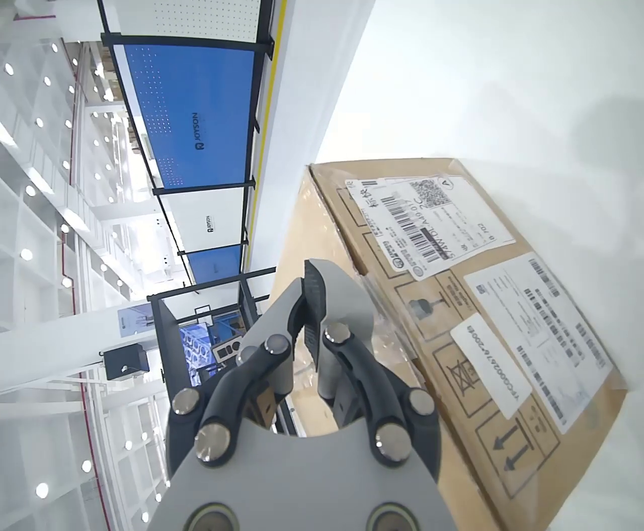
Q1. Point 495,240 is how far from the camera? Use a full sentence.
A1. From the lens, point 495,240 is about 17.7 cm away.

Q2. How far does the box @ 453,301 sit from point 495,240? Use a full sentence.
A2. The straight-line distance between point 495,240 and the box @ 453,301 is 7.8 cm.

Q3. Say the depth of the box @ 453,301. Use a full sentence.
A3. From the viewpoint of this photo, the box @ 453,301 is 14.0 cm away.

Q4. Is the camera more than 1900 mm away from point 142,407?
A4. yes

